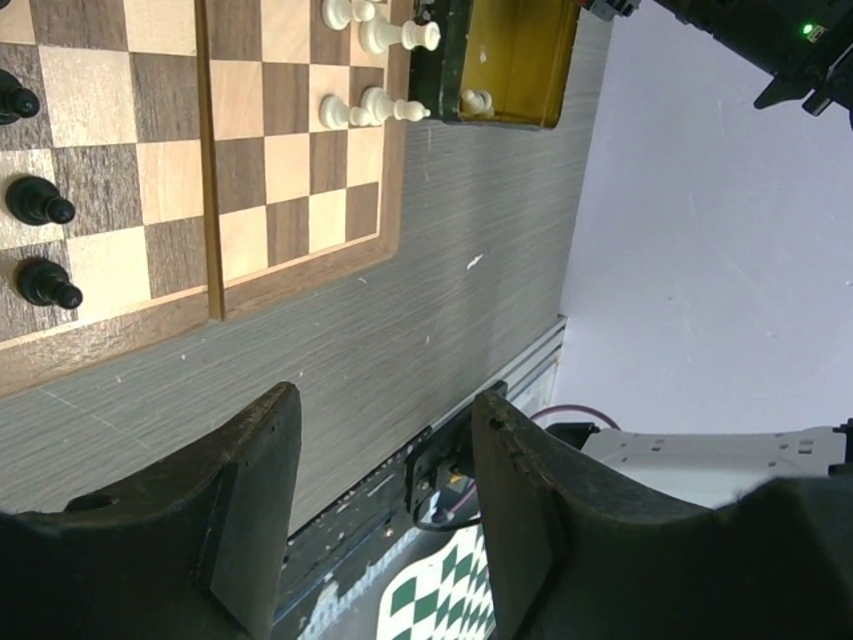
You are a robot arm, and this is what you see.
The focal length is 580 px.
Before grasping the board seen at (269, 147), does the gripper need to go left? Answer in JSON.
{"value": true}
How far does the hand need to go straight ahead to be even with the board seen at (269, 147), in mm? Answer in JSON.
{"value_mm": 145}
